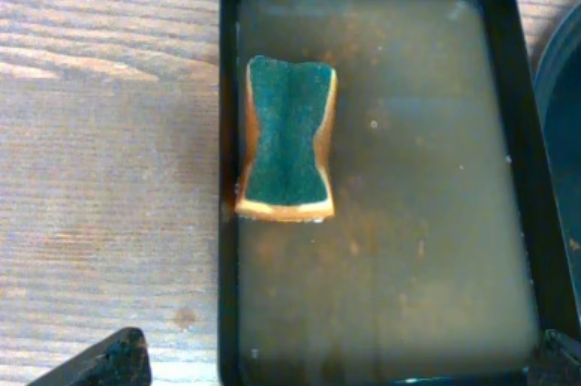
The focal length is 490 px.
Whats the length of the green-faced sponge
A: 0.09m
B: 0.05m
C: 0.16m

A: 0.09m

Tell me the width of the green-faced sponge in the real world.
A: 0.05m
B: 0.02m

A: 0.05m

